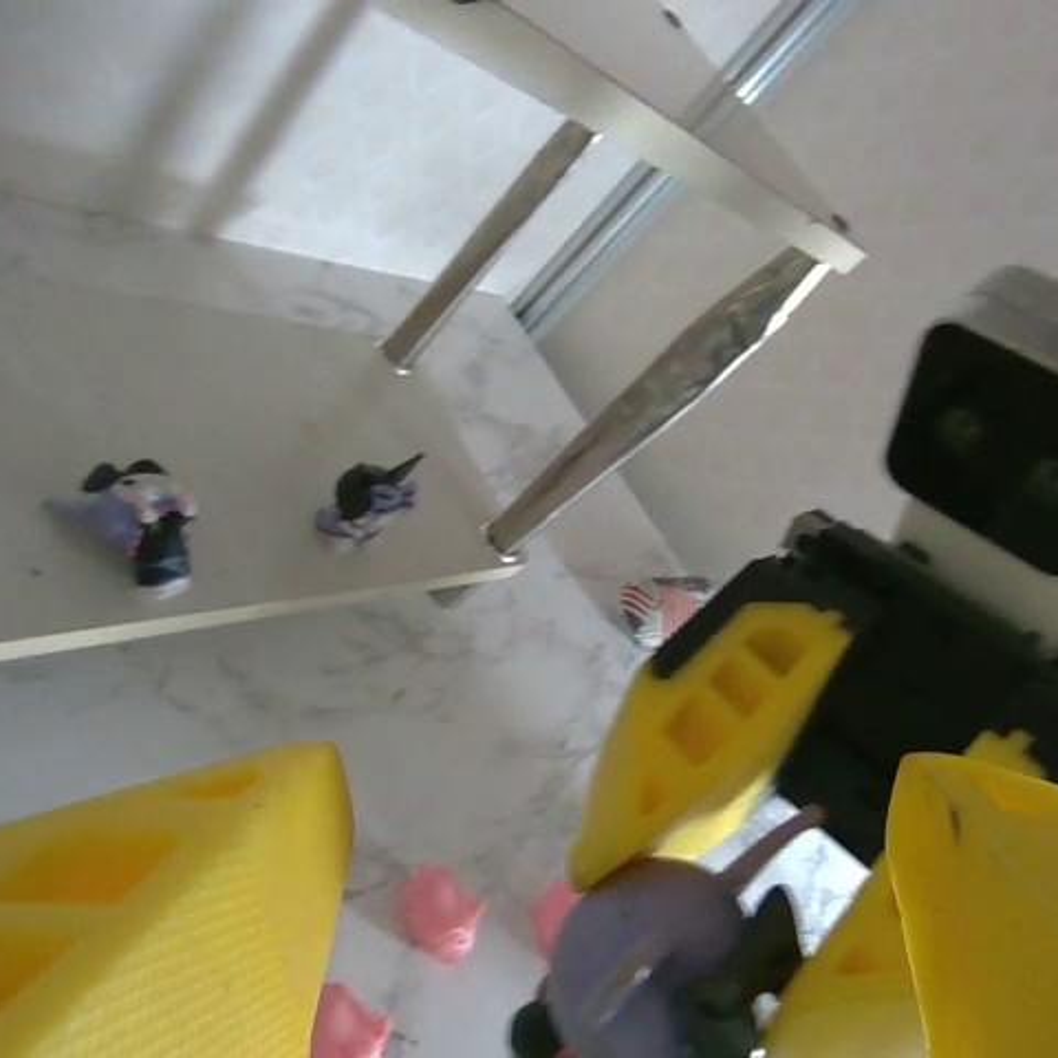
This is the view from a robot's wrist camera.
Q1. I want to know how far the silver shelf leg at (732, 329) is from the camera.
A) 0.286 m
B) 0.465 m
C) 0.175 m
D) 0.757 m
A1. B

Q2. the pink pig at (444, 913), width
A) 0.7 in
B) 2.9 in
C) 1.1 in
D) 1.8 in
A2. D

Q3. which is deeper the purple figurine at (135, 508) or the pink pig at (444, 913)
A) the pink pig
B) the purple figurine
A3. A

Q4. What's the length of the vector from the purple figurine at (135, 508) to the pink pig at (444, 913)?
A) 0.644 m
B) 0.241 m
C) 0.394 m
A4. B

